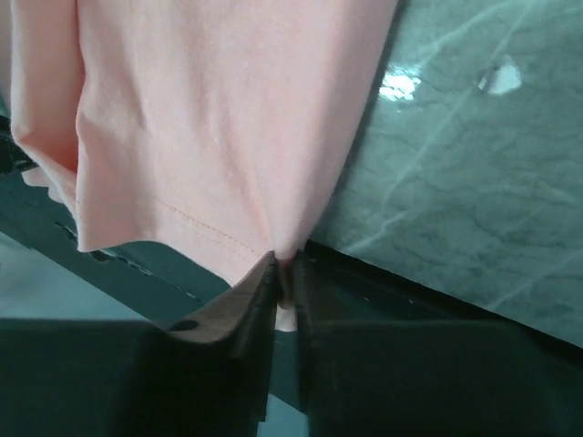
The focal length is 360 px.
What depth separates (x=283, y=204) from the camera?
133mm

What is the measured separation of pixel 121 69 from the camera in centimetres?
15.5

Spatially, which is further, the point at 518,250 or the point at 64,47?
the point at 64,47

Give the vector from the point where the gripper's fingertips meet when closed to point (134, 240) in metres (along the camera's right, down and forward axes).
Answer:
(-0.086, -0.005, 0.049)

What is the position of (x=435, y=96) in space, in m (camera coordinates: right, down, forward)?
(0.038, -0.033, 0.098)

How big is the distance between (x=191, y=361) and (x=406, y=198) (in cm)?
9.0

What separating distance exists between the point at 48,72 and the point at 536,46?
0.183 m

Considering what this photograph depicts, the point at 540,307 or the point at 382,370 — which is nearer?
the point at 382,370

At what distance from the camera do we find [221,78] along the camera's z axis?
0.131m

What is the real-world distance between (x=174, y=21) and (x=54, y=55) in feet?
0.219

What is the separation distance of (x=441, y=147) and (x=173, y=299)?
7.31 inches

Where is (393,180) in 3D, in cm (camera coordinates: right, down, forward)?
(3.1, -1.2, 11.6)

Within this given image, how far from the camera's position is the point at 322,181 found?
123mm

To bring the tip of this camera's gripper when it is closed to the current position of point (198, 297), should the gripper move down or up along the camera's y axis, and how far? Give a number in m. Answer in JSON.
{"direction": "down", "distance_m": 0.029}

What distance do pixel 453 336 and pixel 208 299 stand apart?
0.186 m

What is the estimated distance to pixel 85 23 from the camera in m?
0.149

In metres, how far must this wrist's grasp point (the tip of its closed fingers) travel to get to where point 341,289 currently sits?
0.026

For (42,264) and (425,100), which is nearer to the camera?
(425,100)

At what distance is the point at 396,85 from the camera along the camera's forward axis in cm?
10.2

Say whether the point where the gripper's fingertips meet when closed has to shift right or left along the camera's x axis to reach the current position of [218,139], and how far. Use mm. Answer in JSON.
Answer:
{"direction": "left", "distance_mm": 27}

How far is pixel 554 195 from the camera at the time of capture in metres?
0.095

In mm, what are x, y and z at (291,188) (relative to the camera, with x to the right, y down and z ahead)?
(-2, -10, 127)

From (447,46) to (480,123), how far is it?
0.072 feet

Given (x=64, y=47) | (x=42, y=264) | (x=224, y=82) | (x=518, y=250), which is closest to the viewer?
(x=518, y=250)

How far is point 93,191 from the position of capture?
0.173m

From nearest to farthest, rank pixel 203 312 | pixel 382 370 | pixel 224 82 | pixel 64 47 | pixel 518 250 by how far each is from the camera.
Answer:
pixel 382 370, pixel 203 312, pixel 518 250, pixel 224 82, pixel 64 47

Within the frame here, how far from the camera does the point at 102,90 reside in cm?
15.9
